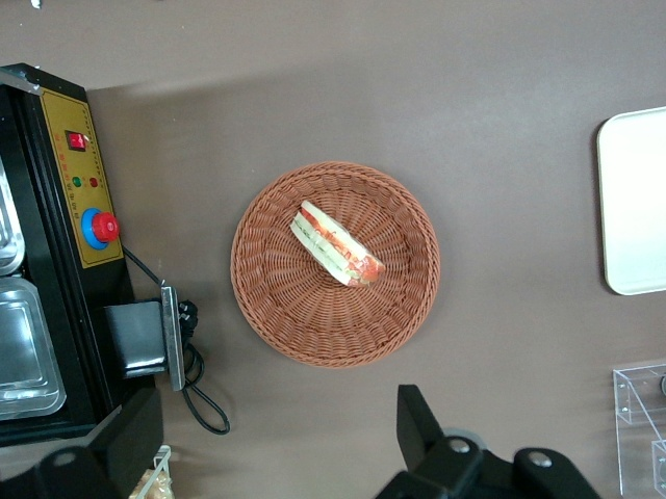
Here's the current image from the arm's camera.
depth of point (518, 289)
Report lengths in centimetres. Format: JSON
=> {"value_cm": 61.2}
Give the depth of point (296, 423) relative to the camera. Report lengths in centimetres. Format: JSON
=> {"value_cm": 65.6}
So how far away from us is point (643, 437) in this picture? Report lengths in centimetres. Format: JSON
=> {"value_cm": 63.6}
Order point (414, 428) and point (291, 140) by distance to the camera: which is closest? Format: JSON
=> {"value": "point (414, 428)"}
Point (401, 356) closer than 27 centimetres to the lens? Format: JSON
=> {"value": false}
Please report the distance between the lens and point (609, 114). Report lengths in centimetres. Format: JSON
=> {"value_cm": 57.2}
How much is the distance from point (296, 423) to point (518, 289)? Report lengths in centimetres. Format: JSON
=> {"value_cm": 41.1}
